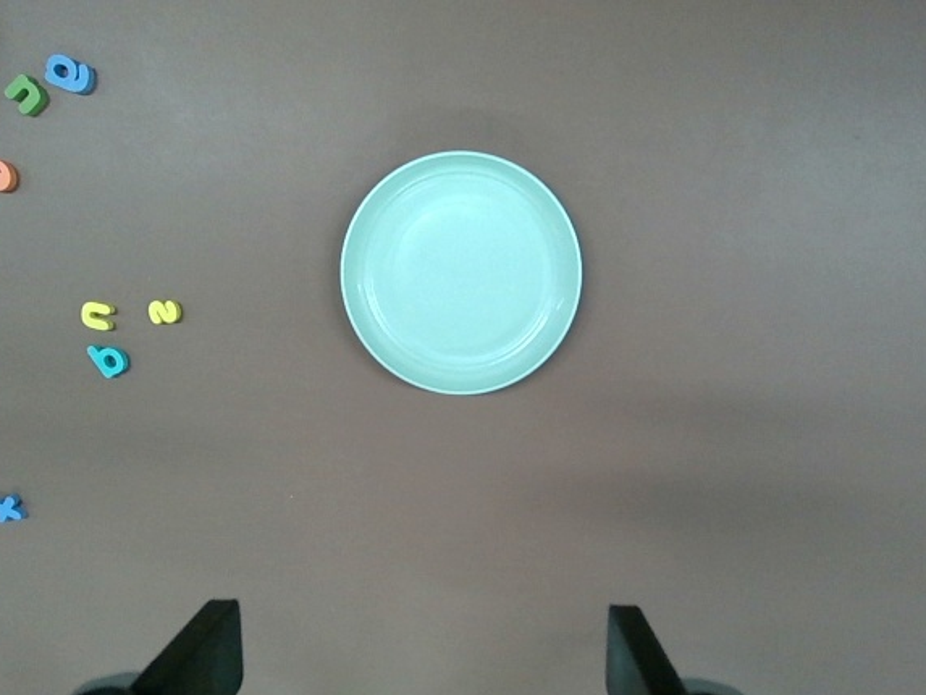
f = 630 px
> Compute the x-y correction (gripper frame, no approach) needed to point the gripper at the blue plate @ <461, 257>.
right by 0.6 centimetres, then up by 12.9 centimetres
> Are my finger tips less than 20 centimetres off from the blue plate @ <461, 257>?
no
